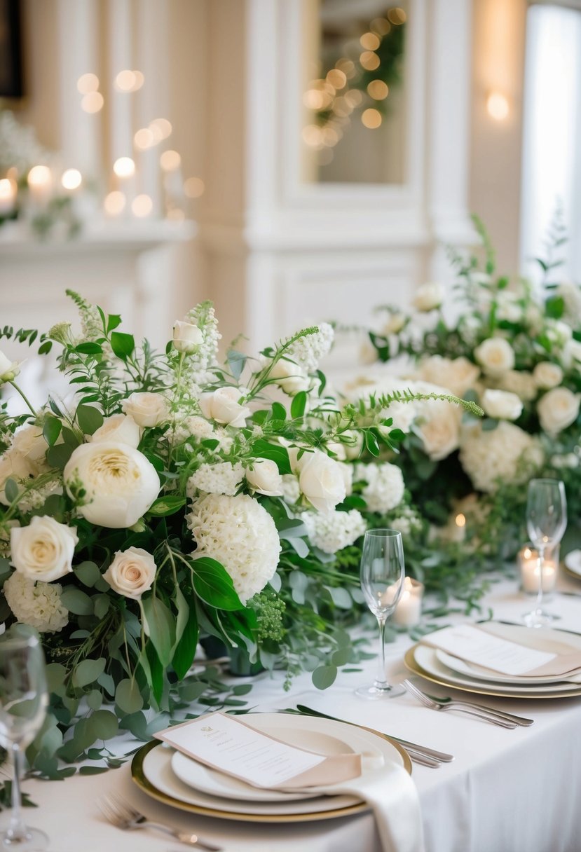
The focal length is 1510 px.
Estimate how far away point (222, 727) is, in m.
1.77
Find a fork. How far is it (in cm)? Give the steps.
Location: (139, 820)
Endpoints: (99, 804), (221, 851)
Size in pixels = sqrt((221 - 99)^2 + (851 - 804)^2) = 131 px
True size: about 14.1 cm
Distance from the camera = focal length * true size / size in pixels = 1510 * 14.1 / 131 = 162.5 cm
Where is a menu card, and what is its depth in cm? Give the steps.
Location: (256, 753)
Endpoints: (160, 731), (358, 775)
Size in pixels = sqrt((358 - 160)^2 + (775 - 731)^2) = 203 px
True size: about 22.7 cm
Distance from the camera = focal length * true size / size in pixels = 1510 * 22.7 / 203 = 168.9 cm
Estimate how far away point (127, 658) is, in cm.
181.3
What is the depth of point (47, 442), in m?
1.86
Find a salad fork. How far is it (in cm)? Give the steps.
Location: (459, 707)
Endpoints: (402, 684), (516, 726)
Size in pixels = sqrt((516 - 402)^2 + (726 - 684)^2) = 121 px
True size: about 15.2 cm
Distance from the camera = focal length * true size / size in pixels = 1510 * 15.2 / 121 = 189.7 cm
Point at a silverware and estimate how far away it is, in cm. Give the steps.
Location: (404, 743)
Endpoints: (296, 705), (451, 760)
Size in pixels = sqrt((451 - 296)^2 + (760 - 705)^2) = 164 px
True size: about 19.2 cm
Distance from the camera = focal length * true size / size in pixels = 1510 * 19.2 / 164 = 176.8 cm
